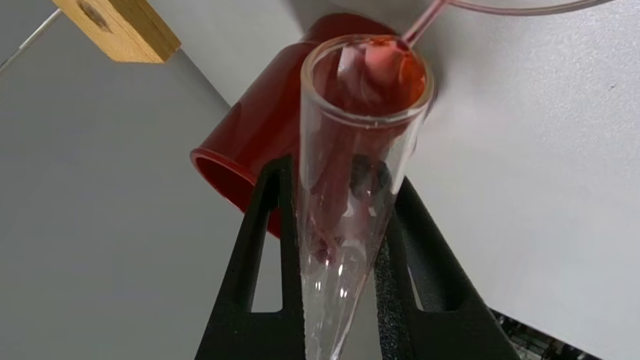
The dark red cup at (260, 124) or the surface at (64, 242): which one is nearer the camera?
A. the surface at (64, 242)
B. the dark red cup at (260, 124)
B
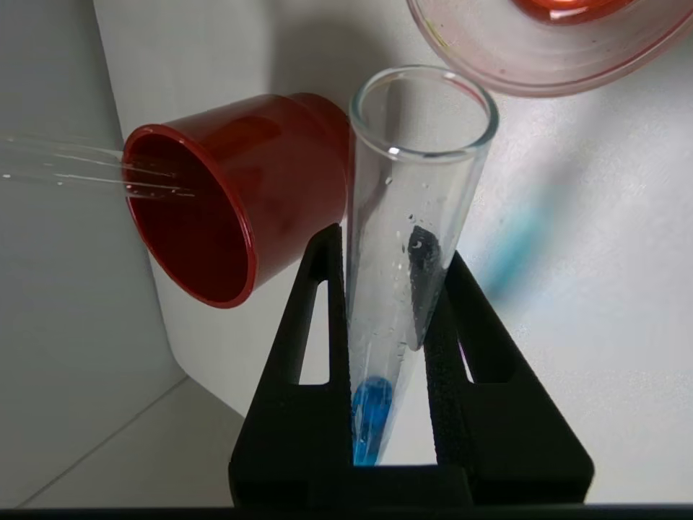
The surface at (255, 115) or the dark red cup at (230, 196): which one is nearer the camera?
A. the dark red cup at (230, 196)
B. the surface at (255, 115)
A
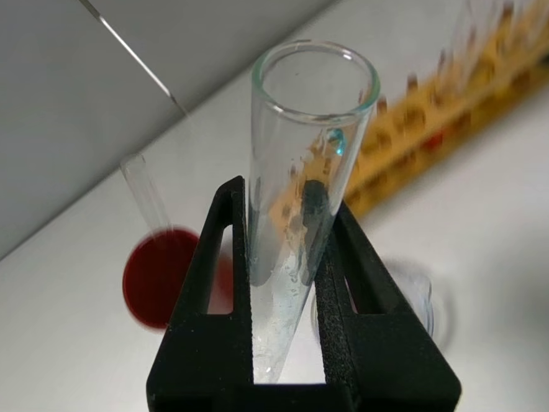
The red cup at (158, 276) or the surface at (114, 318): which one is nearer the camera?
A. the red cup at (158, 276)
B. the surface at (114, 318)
A
